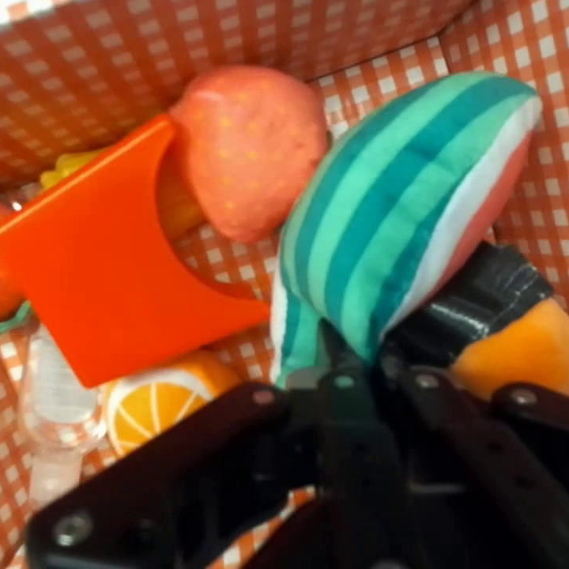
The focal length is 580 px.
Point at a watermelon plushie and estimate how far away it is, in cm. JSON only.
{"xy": [399, 206], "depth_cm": 13.3}
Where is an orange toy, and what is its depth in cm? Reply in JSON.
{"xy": [521, 352], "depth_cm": 14.9}
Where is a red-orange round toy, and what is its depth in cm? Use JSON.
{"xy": [249, 150], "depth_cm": 18.6}
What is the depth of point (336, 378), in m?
0.128
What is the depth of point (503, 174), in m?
0.141
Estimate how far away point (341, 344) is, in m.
0.150
